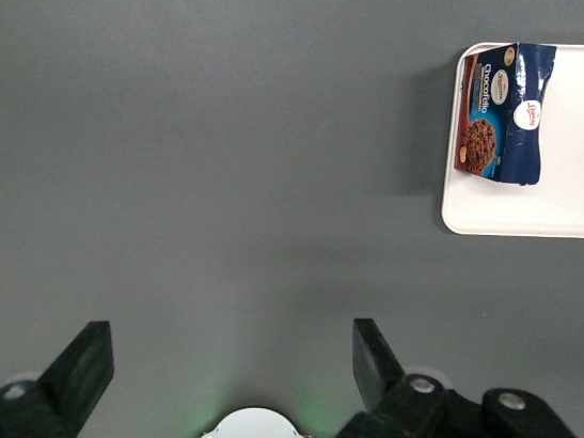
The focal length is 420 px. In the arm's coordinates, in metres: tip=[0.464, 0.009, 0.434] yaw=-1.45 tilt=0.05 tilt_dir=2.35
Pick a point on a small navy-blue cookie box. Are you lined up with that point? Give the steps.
Small navy-blue cookie box: at (504, 82)
Going straight down, the gripper lands at: (260, 165)
Offset right in the image ≈ 0.273 m
Offset up in the image ≈ 0.105 m
Image right, in the arm's axes = (cos(yaw), sin(yaw)) = (cos(-1.45), sin(-1.45)) = (0.121, -0.993)
Image up, in the arm's axes = (-sin(yaw), cos(yaw)) = (0.993, 0.121)
Move = offset right * image right + offset up * image up = 0.273 * (0.121, -0.993) + 0.105 * (0.993, 0.121) = (0.137, -0.258) m
New position = tip + move = (0.464, 0.009) + (0.137, -0.258) = (0.601, -0.249) m
Length of the move = sqrt(0.137^2 + (-0.258)^2) = 0.292 m
Lined up (within 0.02 m)? 0.292 >= 0.02, so no
